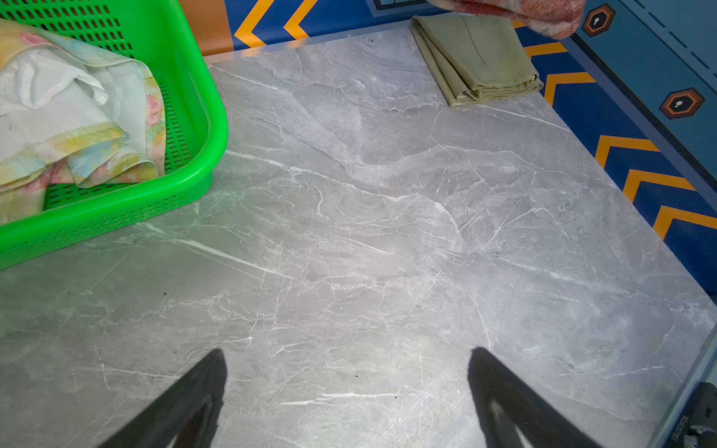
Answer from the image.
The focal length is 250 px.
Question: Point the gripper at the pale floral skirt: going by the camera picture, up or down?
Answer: up

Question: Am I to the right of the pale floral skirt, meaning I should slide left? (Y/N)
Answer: Y

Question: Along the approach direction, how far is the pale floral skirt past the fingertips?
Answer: ~8.2 inches

